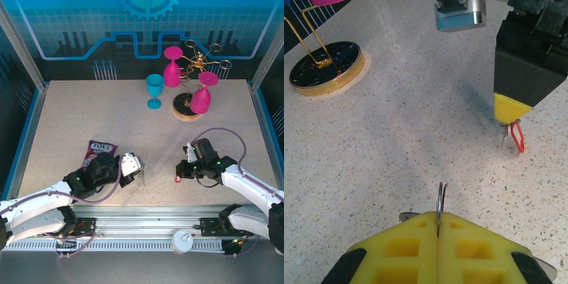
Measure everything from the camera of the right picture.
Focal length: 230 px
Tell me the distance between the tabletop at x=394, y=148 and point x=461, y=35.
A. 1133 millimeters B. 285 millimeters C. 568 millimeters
B.
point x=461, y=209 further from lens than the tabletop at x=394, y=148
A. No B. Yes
A.
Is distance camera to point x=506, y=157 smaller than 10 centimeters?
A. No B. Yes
A.
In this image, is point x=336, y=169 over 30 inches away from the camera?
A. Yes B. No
B.
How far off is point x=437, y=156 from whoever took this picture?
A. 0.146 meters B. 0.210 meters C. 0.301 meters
C.
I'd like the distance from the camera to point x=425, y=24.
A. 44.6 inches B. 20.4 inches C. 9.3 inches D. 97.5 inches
B.
